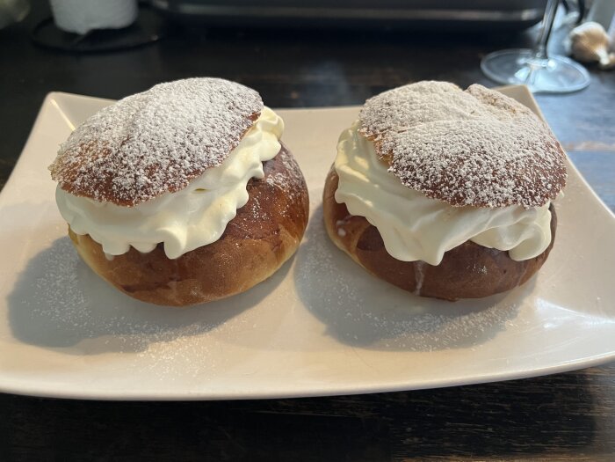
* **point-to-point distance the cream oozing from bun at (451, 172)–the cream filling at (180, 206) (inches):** 4
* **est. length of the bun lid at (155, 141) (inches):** 3
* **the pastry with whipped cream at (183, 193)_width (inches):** 4
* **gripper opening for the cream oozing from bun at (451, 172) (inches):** 3
